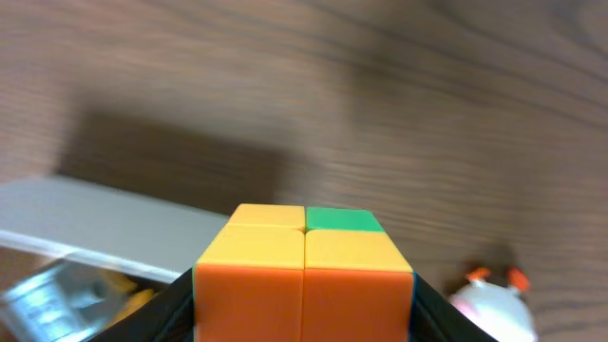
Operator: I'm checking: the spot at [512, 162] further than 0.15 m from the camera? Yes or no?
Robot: yes
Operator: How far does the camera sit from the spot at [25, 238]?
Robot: 0.155 m
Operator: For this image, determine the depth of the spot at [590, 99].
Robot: 0.240 m
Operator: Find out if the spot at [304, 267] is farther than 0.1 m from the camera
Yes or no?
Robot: no
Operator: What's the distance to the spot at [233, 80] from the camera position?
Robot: 0.238 m
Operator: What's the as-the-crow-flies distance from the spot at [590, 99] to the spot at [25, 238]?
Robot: 0.387 m
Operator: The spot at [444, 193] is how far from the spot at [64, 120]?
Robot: 0.309 m
